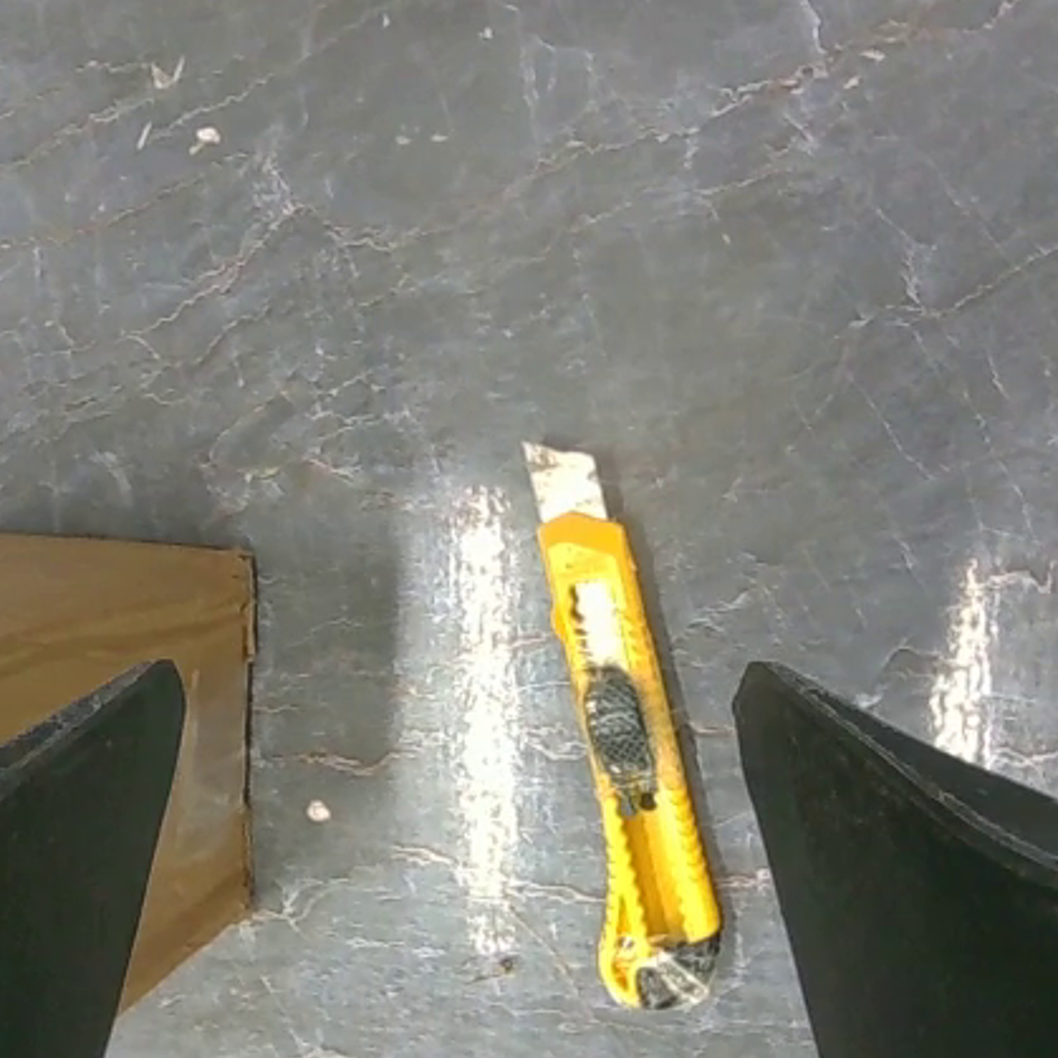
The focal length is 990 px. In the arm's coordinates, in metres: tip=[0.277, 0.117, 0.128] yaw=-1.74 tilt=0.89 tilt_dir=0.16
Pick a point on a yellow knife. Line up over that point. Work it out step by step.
Yellow knife: pixel (632, 771)
Spot straight below the gripper: (618, 612)
Gap right in the picture ≈ 0.003 m
Gap up in the picture ≈ -0.040 m
Picture right, in the arm's axes = (cos(yaw), sin(yaw)) = (cos(-1.74), sin(-1.74)) = (-0.168, -0.986)
Picture up, in the arm's axes = (-sin(yaw), cos(yaw)) = (0.986, -0.168)
Move = gap right × picture right + gap up × picture up = 0.003 × (-0.168, -0.986) + (-0.040) × (0.986, -0.168) = (-0.040, 0.004) m
Target = tip + move = (0.277, 0.117) + (-0.040, 0.004) = (0.237, 0.121) m
Length of the move = √((-0.040)² + 0.004²) = 0.040 m
Lined up already (within 0.02 m)? 0.040 ≥ 0.02, so no
